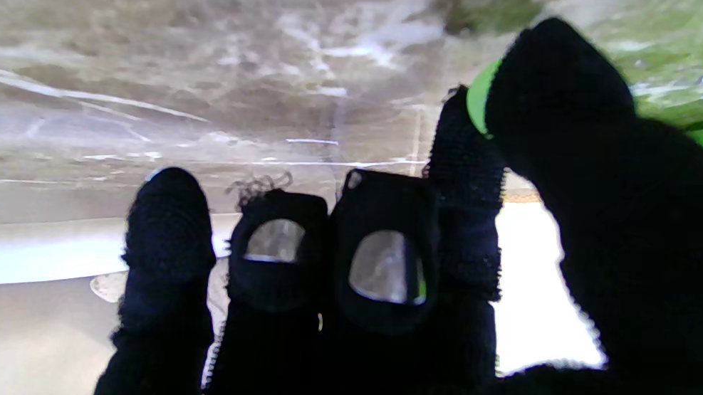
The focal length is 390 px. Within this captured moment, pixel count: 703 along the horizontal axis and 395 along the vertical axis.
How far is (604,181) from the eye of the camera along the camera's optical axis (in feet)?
0.19

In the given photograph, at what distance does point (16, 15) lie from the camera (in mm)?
78

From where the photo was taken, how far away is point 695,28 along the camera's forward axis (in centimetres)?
9.8

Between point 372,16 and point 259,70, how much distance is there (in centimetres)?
3.9

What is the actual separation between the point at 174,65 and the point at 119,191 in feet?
0.99

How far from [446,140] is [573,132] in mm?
48

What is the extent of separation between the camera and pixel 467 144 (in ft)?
0.36

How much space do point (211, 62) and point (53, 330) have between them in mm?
339

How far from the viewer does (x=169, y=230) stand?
0.09 m

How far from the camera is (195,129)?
16.8 centimetres

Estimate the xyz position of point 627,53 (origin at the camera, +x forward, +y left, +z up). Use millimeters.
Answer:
(110, -74, 39)

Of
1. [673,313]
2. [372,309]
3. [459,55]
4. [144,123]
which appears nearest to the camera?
[673,313]

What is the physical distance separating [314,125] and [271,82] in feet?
0.17

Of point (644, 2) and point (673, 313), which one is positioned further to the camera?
point (644, 2)

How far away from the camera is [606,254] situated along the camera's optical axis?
0.06 m

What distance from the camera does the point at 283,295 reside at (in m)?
0.08

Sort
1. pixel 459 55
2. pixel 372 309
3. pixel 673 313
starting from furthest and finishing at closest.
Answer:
1. pixel 459 55
2. pixel 372 309
3. pixel 673 313

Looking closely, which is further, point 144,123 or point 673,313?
point 144,123

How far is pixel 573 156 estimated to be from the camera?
0.06 m

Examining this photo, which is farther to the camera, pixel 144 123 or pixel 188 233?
pixel 144 123

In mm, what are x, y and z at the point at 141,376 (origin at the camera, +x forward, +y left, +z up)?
(89, 51, -43)

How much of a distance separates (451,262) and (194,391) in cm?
7.5

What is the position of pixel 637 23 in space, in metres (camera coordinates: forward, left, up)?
(0.094, -0.065, 0.040)
